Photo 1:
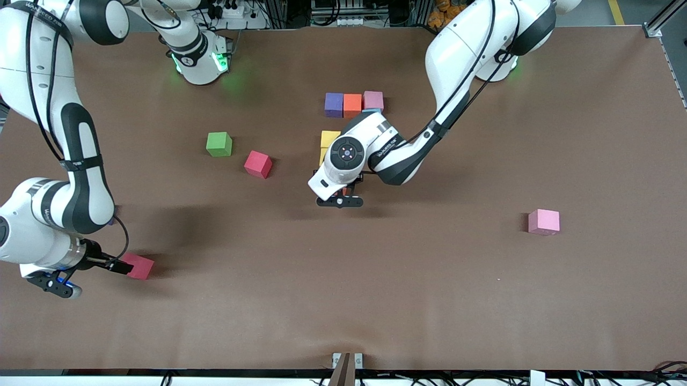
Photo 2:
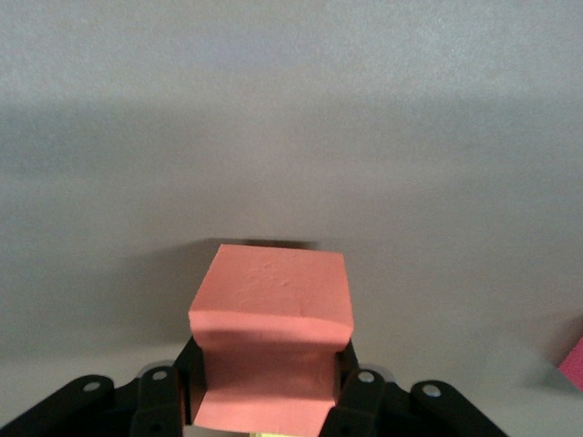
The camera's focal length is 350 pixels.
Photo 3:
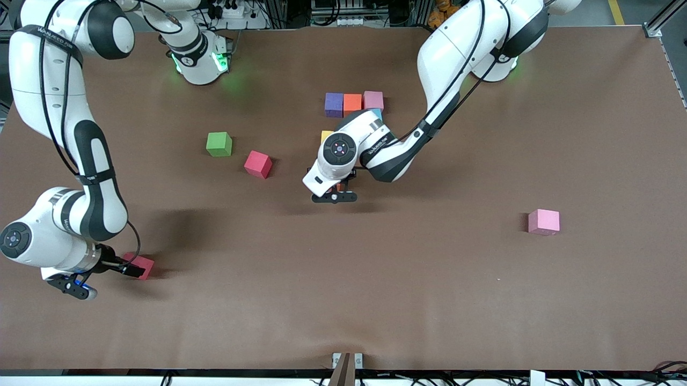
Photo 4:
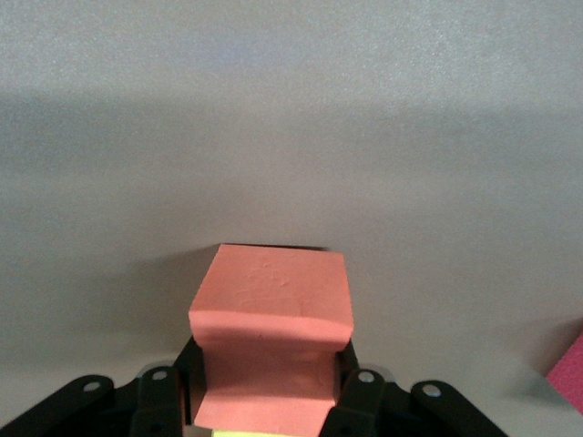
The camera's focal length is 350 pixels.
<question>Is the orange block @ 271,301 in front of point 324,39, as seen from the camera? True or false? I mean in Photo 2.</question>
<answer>true</answer>
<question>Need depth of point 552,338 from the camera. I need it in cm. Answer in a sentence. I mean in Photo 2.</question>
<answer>In camera coordinates, point 552,338 has a depth of 24.8 cm.</answer>
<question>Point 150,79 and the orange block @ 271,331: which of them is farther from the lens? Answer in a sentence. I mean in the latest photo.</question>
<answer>Looking at point 150,79 and the orange block @ 271,331, the one further back is point 150,79.</answer>
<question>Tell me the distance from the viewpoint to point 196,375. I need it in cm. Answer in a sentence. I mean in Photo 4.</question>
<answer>The distance between the lens and point 196,375 is 12.8 cm.</answer>
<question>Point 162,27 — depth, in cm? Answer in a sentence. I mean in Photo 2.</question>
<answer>The depth of point 162,27 is 15.8 cm.</answer>
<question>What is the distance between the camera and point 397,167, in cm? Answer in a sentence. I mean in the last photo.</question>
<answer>The distance between the lens and point 397,167 is 17.8 cm.</answer>
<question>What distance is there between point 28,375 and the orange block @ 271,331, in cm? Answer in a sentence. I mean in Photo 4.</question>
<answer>Measured in 3D, the distance from point 28,375 to the orange block @ 271,331 is 16.6 cm.</answer>
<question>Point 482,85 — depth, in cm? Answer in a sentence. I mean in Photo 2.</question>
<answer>Point 482,85 has a depth from the camera of 18.1 cm.</answer>
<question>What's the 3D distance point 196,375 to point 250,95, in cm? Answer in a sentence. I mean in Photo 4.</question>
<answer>Going straight from point 196,375 to point 250,95 covers 11.8 cm.</answer>
